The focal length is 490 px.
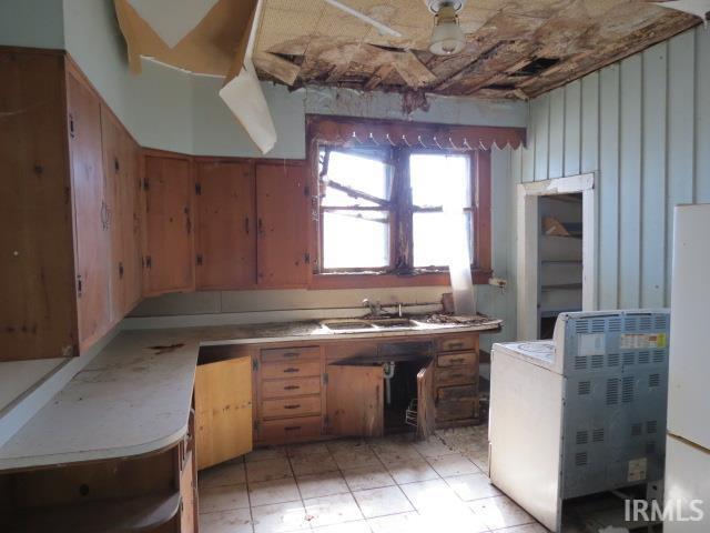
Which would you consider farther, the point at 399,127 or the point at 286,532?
the point at 399,127

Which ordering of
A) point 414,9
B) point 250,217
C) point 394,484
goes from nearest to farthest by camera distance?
1. point 414,9
2. point 394,484
3. point 250,217

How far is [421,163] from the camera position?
445 centimetres

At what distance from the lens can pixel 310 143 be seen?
404 cm

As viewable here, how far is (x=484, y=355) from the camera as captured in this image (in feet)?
15.0

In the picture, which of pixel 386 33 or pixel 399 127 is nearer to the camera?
pixel 386 33

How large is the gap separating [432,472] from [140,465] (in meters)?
1.98

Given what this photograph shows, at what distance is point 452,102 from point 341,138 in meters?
1.07

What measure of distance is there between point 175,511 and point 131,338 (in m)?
1.95

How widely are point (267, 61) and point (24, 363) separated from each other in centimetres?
242

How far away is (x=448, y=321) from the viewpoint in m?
4.08

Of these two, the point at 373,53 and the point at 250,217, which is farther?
the point at 250,217

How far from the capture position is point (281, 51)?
323 centimetres

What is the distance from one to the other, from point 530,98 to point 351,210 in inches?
72.9

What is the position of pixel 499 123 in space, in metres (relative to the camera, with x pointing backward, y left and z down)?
(-4.39, -1.29, -1.27)

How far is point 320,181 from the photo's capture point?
4.17 metres

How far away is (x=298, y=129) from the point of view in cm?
401

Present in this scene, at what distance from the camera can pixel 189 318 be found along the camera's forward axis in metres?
3.91

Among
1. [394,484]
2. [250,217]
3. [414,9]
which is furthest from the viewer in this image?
[250,217]

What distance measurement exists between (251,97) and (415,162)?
2.02 metres

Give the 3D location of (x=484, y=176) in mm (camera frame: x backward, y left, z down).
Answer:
(-4520, -1184, -828)

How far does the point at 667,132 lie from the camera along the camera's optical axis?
118 inches

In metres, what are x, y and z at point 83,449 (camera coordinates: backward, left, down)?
(-1.66, 0.91, 0.62)
